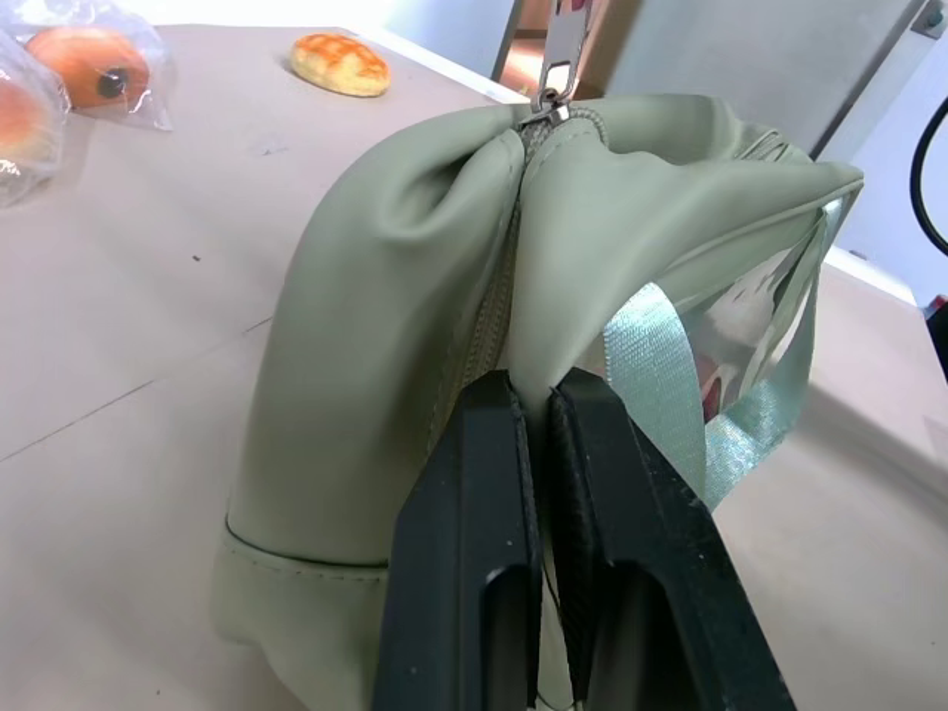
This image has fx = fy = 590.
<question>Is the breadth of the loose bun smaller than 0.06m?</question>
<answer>no</answer>
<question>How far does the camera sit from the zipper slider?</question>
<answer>0.117m</answer>
